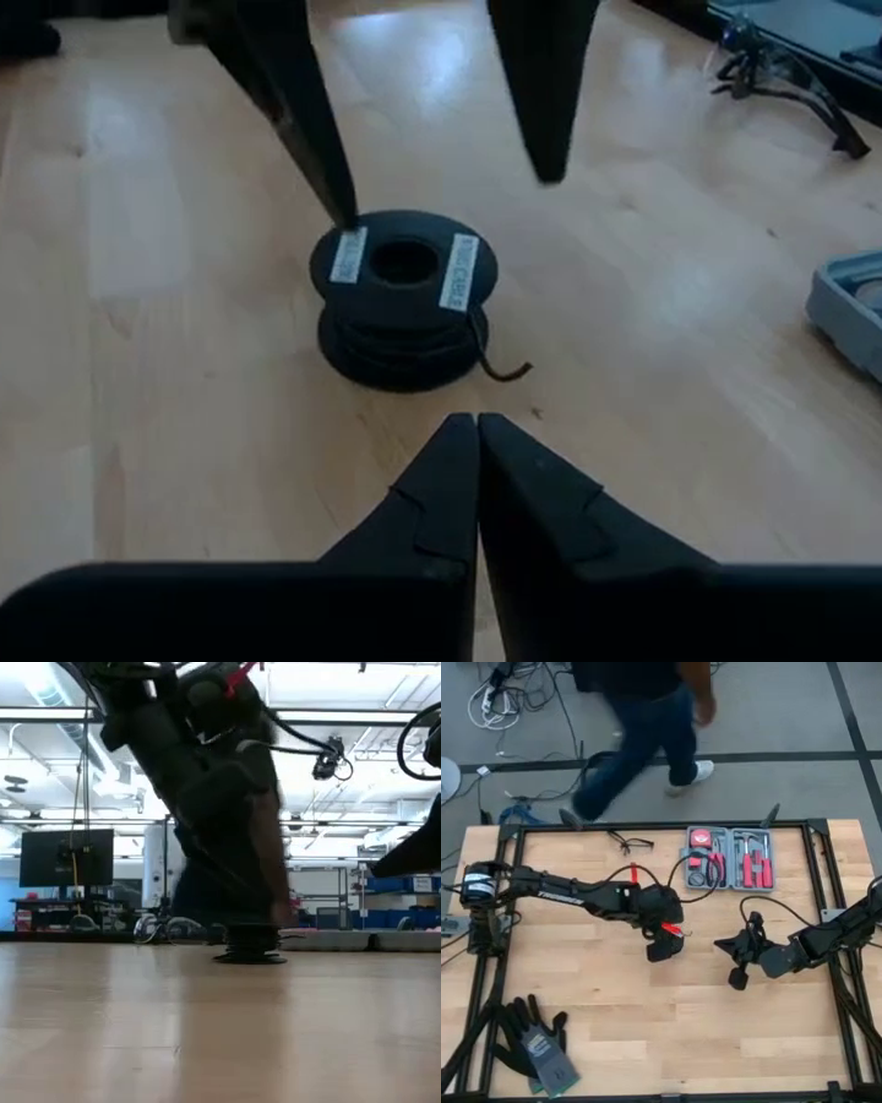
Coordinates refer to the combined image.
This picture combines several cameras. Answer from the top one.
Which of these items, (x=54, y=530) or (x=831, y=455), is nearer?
(x=54, y=530)

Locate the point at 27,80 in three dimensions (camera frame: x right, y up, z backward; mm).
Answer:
(-276, 168, -389)

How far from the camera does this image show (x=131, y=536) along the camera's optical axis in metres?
0.171

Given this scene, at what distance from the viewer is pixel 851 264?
24.6 cm

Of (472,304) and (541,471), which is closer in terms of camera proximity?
(541,471)

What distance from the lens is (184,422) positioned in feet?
0.658

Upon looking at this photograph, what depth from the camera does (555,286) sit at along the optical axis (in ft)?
0.862

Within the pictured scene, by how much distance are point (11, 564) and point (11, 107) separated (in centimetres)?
32.0

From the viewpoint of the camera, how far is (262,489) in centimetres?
18.4

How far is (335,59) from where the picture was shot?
435 millimetres

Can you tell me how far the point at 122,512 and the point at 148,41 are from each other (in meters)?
0.405

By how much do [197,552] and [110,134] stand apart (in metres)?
0.277

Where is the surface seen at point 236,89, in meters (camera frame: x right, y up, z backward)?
(-0.136, 0.160, -0.392)

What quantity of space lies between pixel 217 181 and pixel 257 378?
0.473 ft

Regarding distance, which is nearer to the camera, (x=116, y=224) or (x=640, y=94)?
(x=116, y=224)

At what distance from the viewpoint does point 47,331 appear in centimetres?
22.7

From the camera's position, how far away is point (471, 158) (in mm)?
340

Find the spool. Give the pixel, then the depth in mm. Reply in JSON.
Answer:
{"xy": [404, 292], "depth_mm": 205}
